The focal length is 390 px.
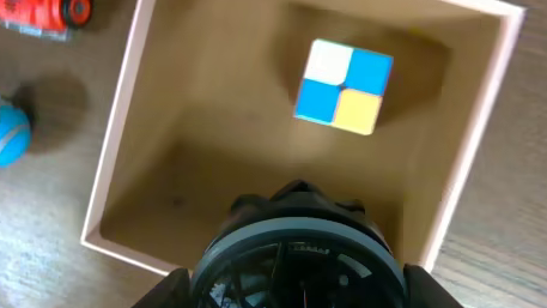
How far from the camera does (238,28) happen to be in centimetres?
30.0

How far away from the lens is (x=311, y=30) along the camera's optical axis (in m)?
0.29

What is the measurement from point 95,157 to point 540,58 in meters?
0.35

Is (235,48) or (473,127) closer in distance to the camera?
(473,127)

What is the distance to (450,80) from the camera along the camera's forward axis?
25.8cm

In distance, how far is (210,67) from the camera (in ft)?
1.01

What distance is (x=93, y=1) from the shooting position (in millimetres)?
318

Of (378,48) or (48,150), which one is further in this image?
(48,150)

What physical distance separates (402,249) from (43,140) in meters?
0.30

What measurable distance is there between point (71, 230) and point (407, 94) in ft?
0.99

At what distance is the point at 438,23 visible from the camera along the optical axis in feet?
0.75

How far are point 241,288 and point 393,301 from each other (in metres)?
0.03

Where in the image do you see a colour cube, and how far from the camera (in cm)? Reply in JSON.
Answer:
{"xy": [345, 86], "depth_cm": 24.2}

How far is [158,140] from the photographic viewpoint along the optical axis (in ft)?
0.94

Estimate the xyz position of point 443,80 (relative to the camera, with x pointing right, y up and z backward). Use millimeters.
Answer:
(124, 53, -278)

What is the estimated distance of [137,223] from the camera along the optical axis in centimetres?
26.8

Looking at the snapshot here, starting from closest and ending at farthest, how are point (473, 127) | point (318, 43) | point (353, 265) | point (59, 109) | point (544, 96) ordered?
1. point (353, 265)
2. point (473, 127)
3. point (318, 43)
4. point (544, 96)
5. point (59, 109)

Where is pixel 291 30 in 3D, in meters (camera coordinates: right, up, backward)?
(0.014, 0.094, -0.294)
